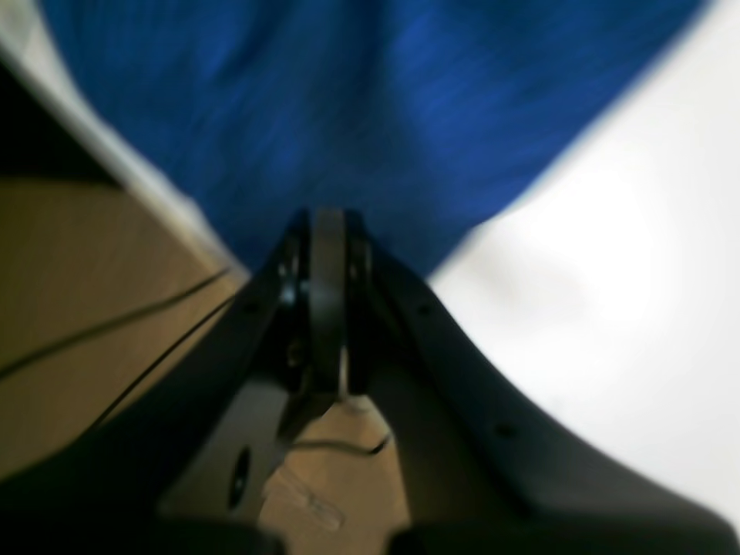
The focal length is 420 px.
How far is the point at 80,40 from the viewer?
0.202 meters

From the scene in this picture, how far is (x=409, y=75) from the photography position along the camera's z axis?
166mm

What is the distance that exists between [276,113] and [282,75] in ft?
0.053

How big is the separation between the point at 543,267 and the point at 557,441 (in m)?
0.120

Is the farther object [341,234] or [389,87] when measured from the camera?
[389,87]

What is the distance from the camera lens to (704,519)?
4.4cm

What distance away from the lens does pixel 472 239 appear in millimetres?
172

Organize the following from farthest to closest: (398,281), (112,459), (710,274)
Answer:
1. (710,274)
2. (398,281)
3. (112,459)

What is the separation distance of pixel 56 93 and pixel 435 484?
0.859ft

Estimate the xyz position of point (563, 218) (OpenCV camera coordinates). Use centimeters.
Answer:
(7.1, -2.2, 16.4)

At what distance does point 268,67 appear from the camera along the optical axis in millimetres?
181

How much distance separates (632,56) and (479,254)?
0.276ft

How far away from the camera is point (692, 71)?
0.148 meters

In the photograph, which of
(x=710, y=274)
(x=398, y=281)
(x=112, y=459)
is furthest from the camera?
(x=710, y=274)

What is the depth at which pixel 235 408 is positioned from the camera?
0.202ft

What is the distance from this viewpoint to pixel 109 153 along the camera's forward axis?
0.207 metres

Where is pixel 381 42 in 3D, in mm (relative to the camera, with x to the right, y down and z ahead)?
(4, -93, 167)

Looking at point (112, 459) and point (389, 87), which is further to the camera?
point (389, 87)

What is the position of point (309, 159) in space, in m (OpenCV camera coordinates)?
(-0.027, -0.051, 0.181)

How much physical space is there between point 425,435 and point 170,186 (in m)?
0.183

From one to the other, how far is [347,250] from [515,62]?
0.110 meters

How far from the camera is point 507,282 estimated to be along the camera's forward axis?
0.171m

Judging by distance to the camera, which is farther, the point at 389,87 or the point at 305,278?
the point at 389,87
